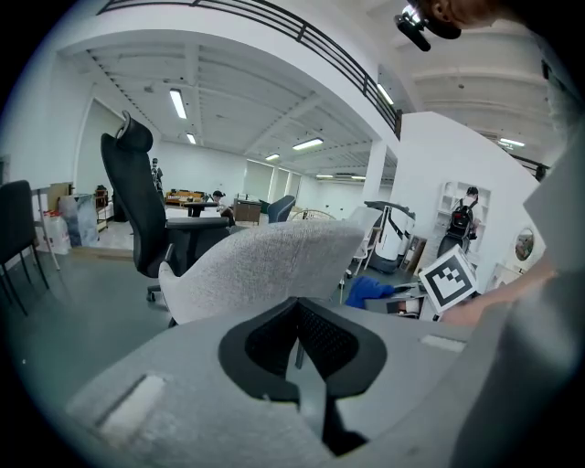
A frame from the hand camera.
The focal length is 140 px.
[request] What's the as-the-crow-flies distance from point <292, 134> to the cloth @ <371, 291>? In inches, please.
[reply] Roughly 167.8 inches.
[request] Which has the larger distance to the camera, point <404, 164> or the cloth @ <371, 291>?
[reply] Point <404, 164>.
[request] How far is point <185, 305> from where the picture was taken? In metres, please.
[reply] It's roughly 0.160 metres from the lens.
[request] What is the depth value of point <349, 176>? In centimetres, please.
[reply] About 488.9 centimetres from the camera.
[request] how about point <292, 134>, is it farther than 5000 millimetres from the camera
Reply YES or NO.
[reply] NO
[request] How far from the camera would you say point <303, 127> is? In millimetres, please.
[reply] It's 2828 millimetres away.
